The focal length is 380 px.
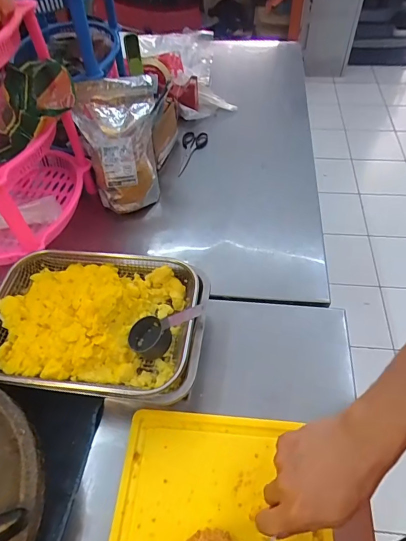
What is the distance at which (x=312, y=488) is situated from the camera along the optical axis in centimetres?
34.9

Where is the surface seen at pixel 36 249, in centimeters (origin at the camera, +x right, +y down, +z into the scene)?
(-27.1, -3.5, 61.9)

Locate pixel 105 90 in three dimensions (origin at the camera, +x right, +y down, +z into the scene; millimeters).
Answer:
(-174, -322, 679)

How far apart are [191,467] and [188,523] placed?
5.7cm

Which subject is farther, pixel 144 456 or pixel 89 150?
pixel 89 150

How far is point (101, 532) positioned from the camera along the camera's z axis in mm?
453

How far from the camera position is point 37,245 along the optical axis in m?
0.620

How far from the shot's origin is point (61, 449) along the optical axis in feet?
1.585

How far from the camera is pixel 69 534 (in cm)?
44.5

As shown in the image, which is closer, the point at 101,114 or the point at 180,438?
the point at 180,438

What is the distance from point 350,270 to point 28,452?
1.611m

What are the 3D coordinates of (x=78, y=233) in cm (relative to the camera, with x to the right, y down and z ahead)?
(-30.1, -8.9, 92.1)

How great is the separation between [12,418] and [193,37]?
3.622 feet

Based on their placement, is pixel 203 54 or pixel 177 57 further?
pixel 203 54

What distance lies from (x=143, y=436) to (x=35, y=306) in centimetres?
24.3

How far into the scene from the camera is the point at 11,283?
1.899 feet

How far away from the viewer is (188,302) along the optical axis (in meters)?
0.577

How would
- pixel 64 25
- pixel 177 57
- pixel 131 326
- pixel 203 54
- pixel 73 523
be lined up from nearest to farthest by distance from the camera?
pixel 73 523, pixel 131 326, pixel 64 25, pixel 177 57, pixel 203 54

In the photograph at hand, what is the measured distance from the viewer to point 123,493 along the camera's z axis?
459 millimetres

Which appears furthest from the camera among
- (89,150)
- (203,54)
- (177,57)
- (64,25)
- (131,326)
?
(203,54)

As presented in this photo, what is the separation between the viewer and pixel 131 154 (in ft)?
2.318

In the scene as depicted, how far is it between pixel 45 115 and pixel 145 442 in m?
0.474

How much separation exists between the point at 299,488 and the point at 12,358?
39.8 centimetres
